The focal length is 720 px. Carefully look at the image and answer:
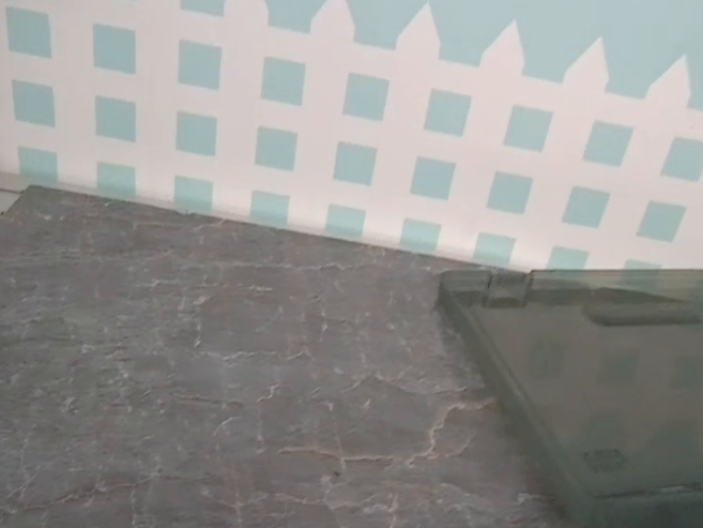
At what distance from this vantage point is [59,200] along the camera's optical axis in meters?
0.509

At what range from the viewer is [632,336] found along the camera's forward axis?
485 mm

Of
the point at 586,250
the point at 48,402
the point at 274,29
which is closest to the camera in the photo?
the point at 48,402

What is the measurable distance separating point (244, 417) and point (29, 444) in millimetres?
103

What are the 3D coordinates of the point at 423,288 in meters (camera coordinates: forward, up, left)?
(0.495, -0.015, -0.050)

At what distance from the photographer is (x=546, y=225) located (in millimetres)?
556

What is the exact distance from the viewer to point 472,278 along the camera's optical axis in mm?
489

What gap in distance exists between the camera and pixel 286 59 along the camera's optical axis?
19.86 inches

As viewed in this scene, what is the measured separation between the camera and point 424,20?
0.484 metres

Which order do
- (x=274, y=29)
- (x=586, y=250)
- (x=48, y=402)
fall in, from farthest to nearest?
(x=586, y=250) → (x=274, y=29) → (x=48, y=402)

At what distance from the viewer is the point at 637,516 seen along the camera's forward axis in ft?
1.040

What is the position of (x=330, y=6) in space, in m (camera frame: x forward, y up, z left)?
(0.484, 0.165, 0.014)

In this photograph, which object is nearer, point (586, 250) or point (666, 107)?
point (666, 107)

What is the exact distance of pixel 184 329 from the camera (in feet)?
1.403

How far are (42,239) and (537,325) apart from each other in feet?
1.076

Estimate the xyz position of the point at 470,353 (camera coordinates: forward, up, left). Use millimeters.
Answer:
(447, -51, -75)

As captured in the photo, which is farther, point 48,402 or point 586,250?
point 586,250

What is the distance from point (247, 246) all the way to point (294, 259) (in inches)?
1.35

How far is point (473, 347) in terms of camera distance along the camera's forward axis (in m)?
0.442

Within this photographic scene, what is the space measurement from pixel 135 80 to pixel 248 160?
0.097m

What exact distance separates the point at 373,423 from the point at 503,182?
0.747 ft

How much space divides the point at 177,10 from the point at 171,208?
0.478ft
